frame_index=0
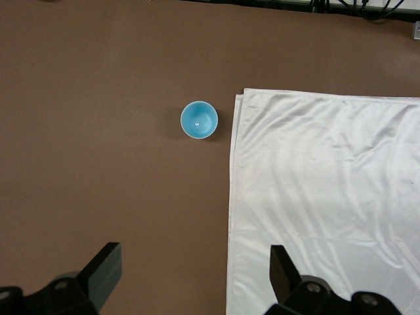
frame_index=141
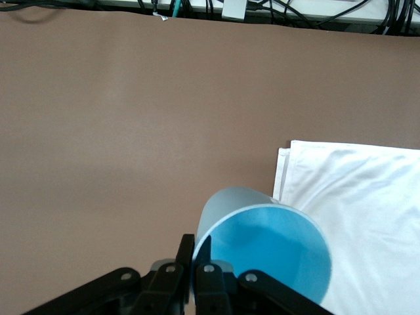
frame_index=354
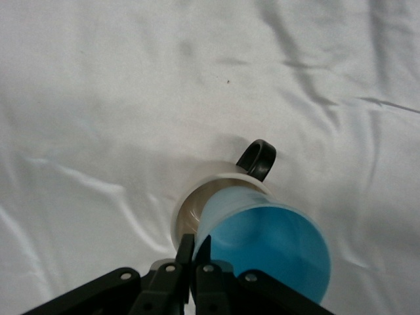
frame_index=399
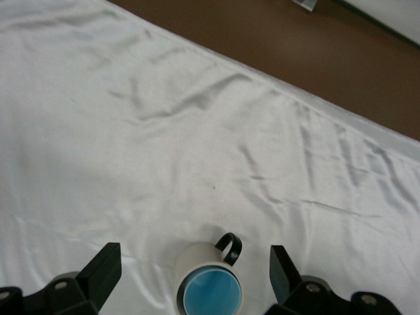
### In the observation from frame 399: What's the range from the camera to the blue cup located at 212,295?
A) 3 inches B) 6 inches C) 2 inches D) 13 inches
D

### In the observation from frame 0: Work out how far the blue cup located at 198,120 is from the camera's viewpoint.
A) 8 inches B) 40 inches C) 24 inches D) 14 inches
C

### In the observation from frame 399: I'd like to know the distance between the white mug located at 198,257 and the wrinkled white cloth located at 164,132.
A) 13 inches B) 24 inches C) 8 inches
C

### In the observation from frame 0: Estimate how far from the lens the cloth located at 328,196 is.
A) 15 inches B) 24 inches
B

